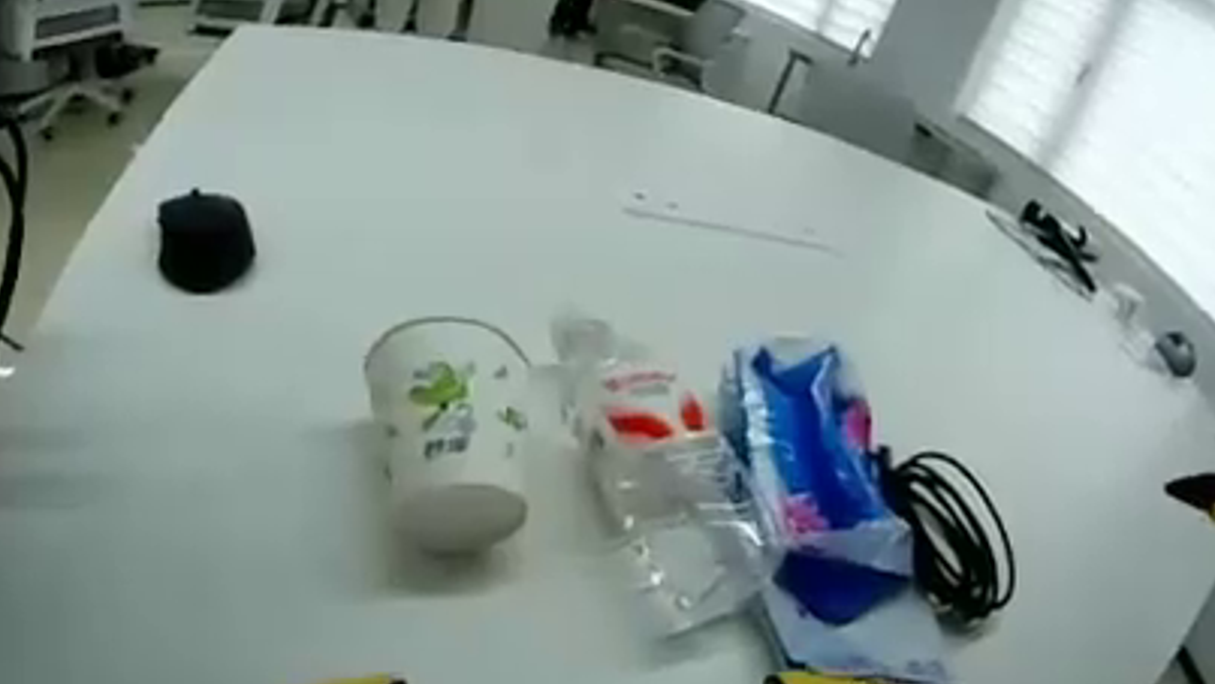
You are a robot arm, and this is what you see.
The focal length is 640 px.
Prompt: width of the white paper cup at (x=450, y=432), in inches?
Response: About 2.2 inches.

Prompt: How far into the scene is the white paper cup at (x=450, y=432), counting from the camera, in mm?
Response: I'd say 234 millimetres.

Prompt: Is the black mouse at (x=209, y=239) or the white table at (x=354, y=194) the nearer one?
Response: The closer one is the black mouse.

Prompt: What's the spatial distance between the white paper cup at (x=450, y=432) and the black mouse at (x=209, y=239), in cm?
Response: approx 22.0 centimetres

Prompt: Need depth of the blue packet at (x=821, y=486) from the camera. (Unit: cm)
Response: Somewhere near 30.9 centimetres.

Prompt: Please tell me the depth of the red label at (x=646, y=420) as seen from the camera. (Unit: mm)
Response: It's roughly 279 millimetres from the lens.

